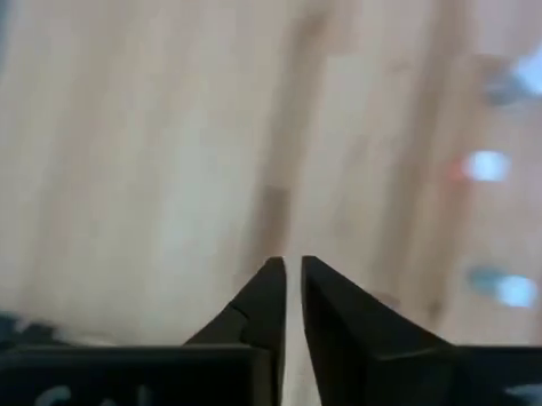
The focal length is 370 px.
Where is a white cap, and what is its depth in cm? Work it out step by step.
Pixel: (486, 166)
Edge pixels: (487, 151), (487, 181)
Size in pixels = 181 − 151 = 30 px
Physical size ≈ 2.6 cm
Distance from the camera = focal length × physical size ÷ size in pixels = 370 × 2.6 ÷ 30 = 32.1 cm
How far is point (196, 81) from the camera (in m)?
0.395
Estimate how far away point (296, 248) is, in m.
0.388
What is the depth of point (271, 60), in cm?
39.0
